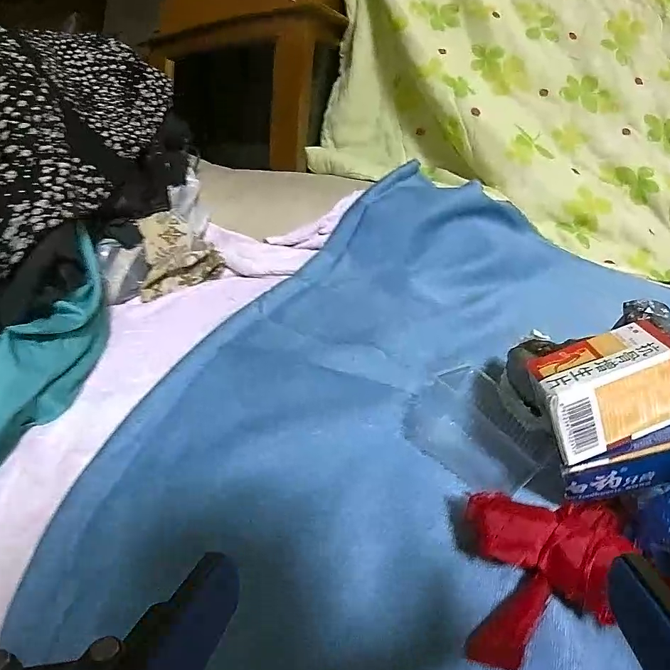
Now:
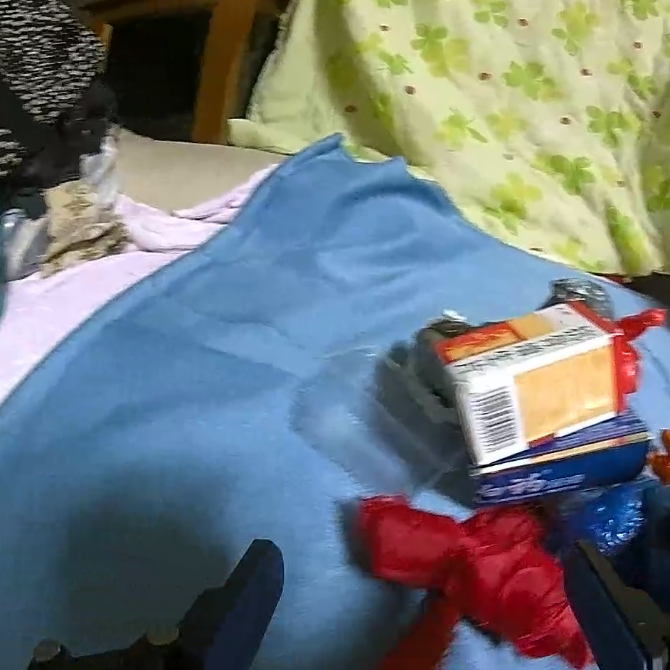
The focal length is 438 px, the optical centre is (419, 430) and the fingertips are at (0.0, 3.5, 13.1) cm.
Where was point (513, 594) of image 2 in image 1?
[594, 570]
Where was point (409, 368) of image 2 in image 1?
[503, 382]
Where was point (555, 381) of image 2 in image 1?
[628, 392]
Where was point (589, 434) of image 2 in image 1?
[659, 436]
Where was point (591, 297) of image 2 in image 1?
[657, 315]
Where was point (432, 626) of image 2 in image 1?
[527, 599]
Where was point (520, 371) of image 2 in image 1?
[600, 385]
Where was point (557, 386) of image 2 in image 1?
[631, 396]
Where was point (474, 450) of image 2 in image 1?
[565, 452]
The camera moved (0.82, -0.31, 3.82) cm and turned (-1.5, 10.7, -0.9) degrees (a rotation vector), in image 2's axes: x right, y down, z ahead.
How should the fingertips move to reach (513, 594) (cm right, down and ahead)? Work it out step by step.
Same point in image 1: (594, 570)
Lens distortion: too large to triangulate
Estimated depth ≈ 15.5 cm
Right of the camera ≈ 3.5 cm
Down from the camera ≈ 6.2 cm
From the fingertips = (right, down, depth) − fingertips = (3.5, 6.2, 15.5) − (0.0, 3.5, 13.1) = (3.5, 2.7, 2.4) cm
Would closing now pinch that exact spot? no
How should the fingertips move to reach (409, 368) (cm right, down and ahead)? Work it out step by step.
Same point in image 1: (503, 382)
Lens distortion: too large to triangulate
Estimated depth ≈ 28.6 cm
Right of the camera = (x − centre x) × depth / focal length = (409 − 419) × 28.6 / 438 = -0.7 cm
Down from the camera = (y − centre y) × depth / focal length = (368 − 430) × 28.6 / 438 = -4.0 cm
From the fingertips = (right, down, depth) − fingertips = (-0.7, -4.0, 28.6) − (0.0, 3.5, 13.1) = (-0.7, -7.5, 15.5) cm
Would closing now pinch that exact spot? no
